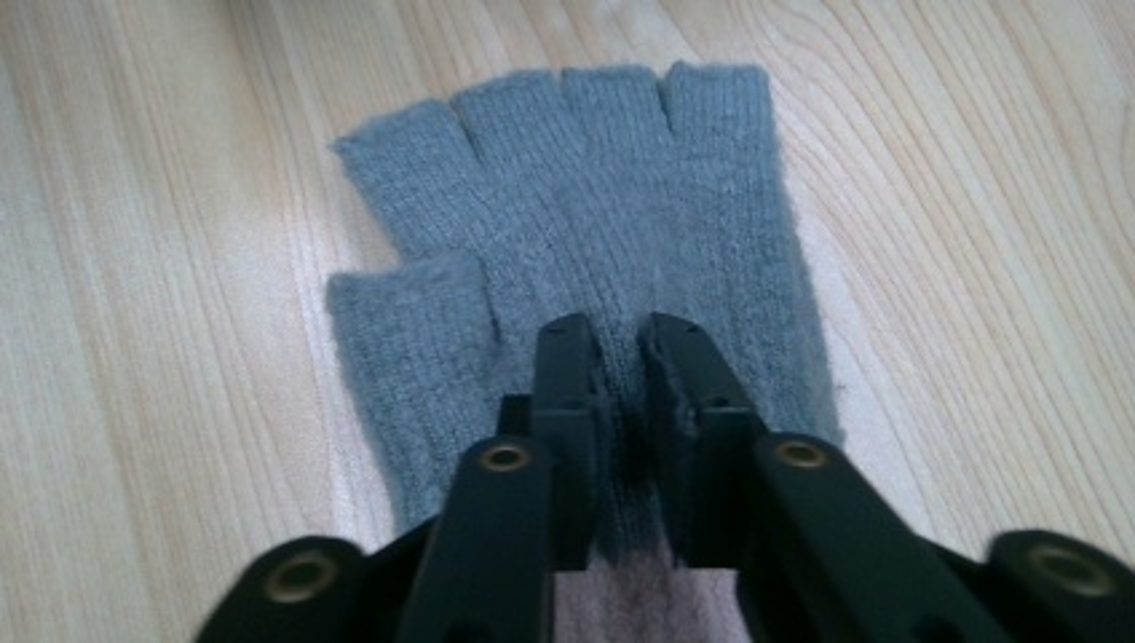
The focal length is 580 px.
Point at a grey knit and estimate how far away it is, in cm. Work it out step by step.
Position in the image: (576, 194)
Opposite edges: (341, 360), (802, 261)
Size in the image = √((802 - 341)² + (360 - 261)²) = 472 px
Physical size ≈ 9.9 cm
Depth = focal length · physical size / size in the image = 580 · 9.9 / 472 = 12.2 cm
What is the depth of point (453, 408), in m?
0.109
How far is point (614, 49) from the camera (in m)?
0.151
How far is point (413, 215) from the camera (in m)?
0.120
